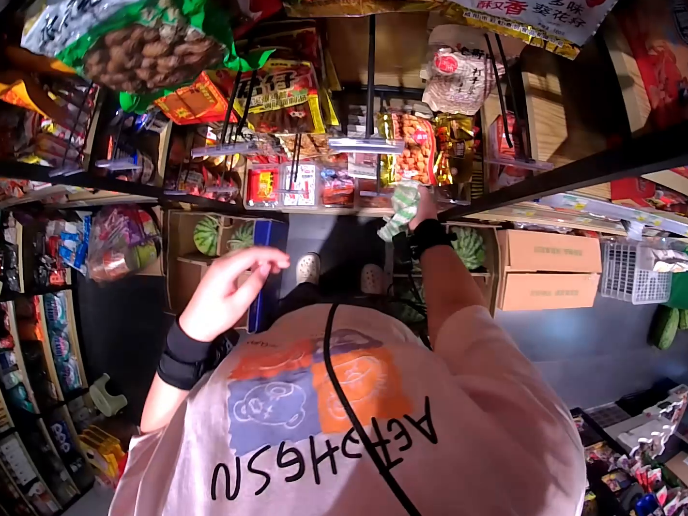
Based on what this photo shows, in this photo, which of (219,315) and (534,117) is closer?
(219,315)

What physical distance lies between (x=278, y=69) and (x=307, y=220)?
41.26 inches

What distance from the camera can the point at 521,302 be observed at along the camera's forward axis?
1.07 metres

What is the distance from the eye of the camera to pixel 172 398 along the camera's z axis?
291 millimetres

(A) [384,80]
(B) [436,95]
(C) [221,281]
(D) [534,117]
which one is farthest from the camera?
(A) [384,80]

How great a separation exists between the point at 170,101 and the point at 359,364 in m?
0.59

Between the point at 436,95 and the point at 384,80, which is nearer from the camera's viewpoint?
the point at 436,95

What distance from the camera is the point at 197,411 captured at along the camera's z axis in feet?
0.74

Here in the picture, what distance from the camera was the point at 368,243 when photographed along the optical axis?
1.40m

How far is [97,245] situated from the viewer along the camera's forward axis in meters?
0.90

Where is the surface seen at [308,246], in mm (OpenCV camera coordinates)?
(-166, -56, 1418)

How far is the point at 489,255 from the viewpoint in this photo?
1.19 meters

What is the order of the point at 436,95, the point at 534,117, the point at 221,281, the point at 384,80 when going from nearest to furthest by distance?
1. the point at 221,281
2. the point at 534,117
3. the point at 436,95
4. the point at 384,80

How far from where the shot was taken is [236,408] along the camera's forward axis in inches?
8.97

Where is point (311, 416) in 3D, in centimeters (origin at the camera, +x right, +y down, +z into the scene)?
(-2.6, 12.5, 21.2)

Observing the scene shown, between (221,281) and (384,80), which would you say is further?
(384,80)

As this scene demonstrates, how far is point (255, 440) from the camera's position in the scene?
198 millimetres

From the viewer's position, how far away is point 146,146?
2.115ft

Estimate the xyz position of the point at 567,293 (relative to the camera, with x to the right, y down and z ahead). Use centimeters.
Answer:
(98.8, 15.7, 104.9)

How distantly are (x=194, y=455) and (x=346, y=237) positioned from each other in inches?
50.14

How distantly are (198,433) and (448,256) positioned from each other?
42.7 cm

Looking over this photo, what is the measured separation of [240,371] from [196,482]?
12.9 cm

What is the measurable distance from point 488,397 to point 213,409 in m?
0.24
